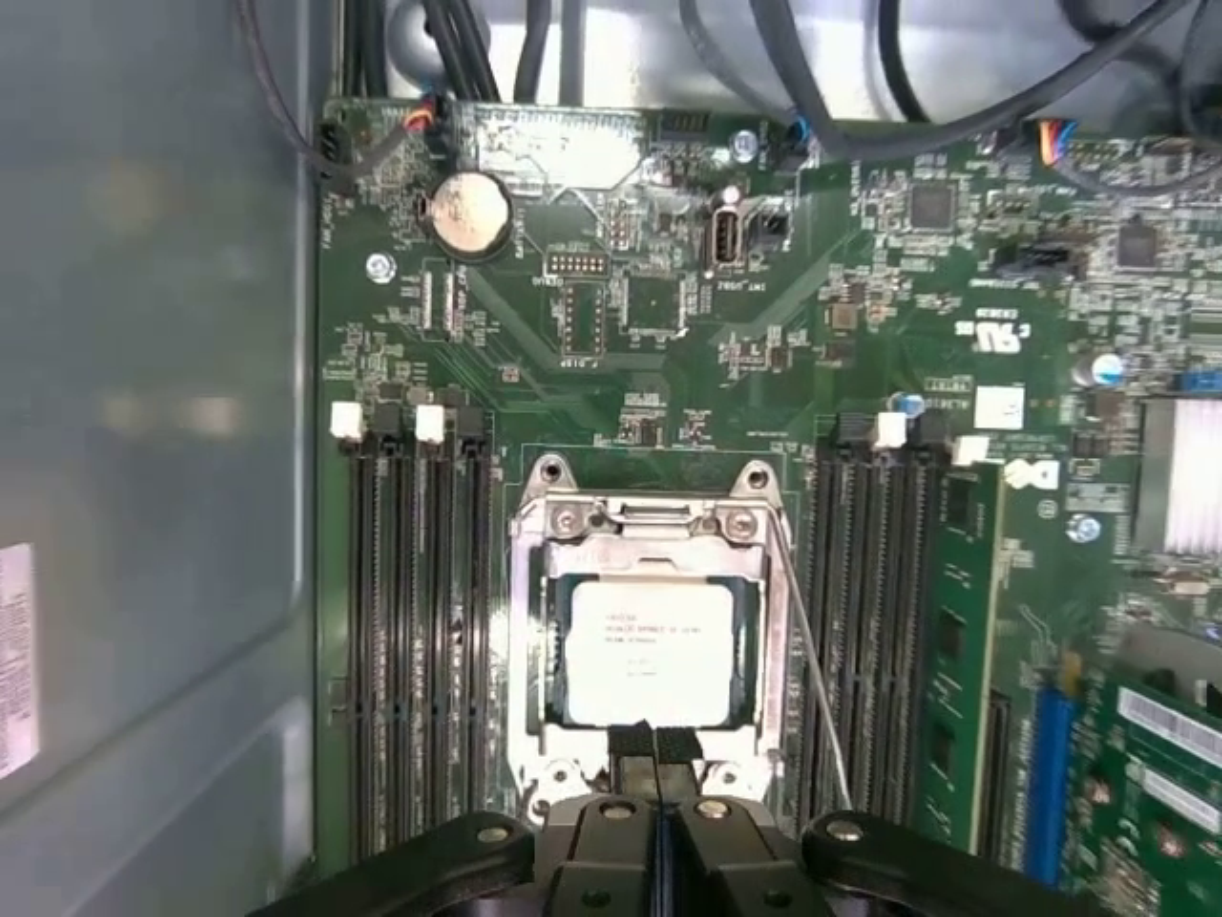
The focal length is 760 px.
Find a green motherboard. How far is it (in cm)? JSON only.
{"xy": [646, 304], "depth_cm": 20.5}
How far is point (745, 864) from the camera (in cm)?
9.7
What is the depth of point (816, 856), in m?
0.105
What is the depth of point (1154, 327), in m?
0.209
